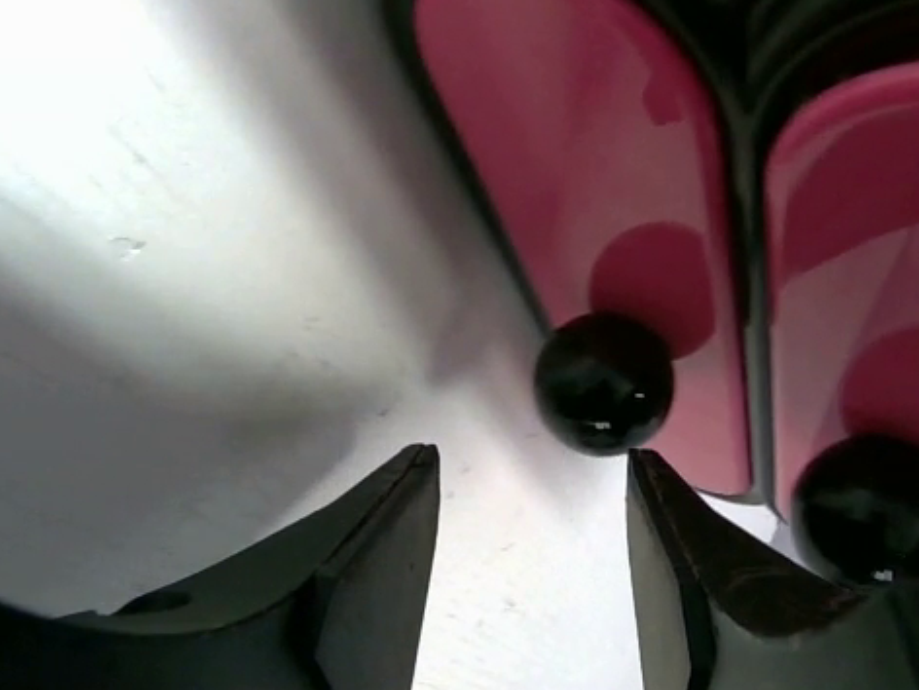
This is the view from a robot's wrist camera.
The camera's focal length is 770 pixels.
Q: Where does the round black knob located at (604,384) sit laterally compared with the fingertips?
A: 14 mm to the right
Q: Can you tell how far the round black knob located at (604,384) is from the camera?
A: 135 mm
